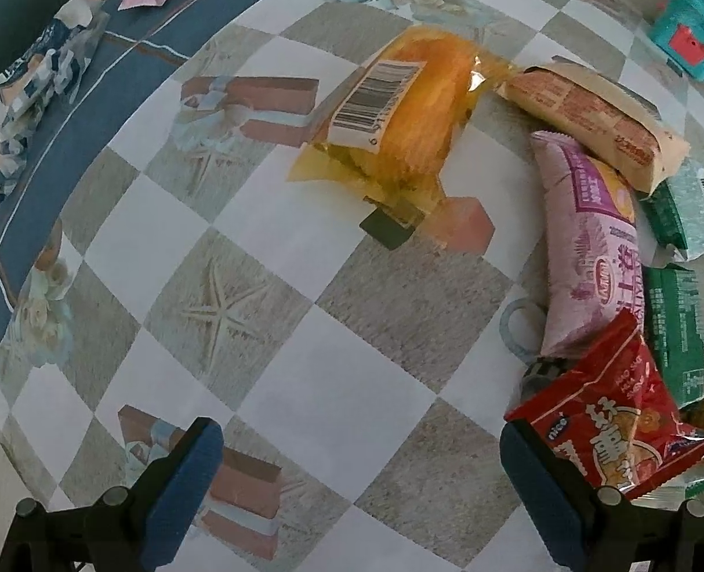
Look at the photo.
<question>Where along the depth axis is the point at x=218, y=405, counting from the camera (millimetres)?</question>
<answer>approximately 148 millimetres</answer>
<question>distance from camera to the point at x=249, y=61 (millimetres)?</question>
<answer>approximately 188 millimetres</answer>
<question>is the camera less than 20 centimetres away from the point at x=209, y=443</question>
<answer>yes</answer>
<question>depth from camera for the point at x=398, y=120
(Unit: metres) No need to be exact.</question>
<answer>approximately 0.13 metres</answer>
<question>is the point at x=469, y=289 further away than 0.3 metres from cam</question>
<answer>no</answer>
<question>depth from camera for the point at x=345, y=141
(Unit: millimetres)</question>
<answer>approximately 133 millimetres</answer>
